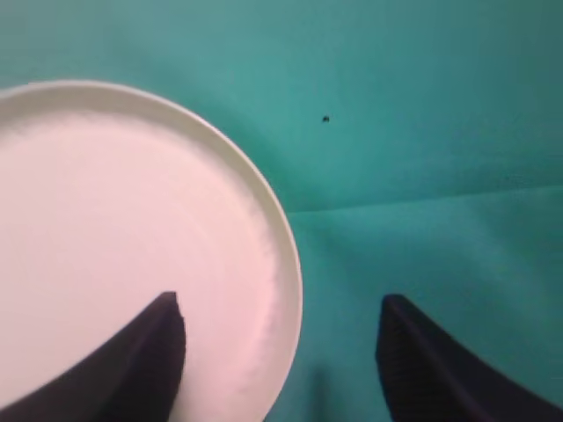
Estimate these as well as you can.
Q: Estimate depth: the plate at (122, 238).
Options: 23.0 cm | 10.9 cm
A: 23.0 cm
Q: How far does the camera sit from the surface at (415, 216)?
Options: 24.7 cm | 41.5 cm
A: 24.7 cm
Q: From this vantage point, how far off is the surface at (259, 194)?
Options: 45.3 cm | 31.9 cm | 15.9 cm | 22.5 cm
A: 22.5 cm
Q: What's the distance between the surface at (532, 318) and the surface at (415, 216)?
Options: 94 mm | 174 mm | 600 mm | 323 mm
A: 94 mm
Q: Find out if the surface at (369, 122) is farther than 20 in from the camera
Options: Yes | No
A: No
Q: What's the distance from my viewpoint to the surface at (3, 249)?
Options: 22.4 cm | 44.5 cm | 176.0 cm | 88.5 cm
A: 22.4 cm
